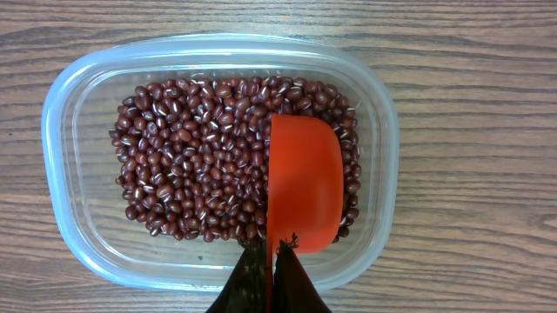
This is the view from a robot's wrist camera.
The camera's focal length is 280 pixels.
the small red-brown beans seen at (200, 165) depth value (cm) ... 16.1
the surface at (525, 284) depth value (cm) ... 21.2
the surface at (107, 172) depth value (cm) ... 20.5
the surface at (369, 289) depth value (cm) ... 21.6
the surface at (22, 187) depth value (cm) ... 20.9
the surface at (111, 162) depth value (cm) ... 20.3
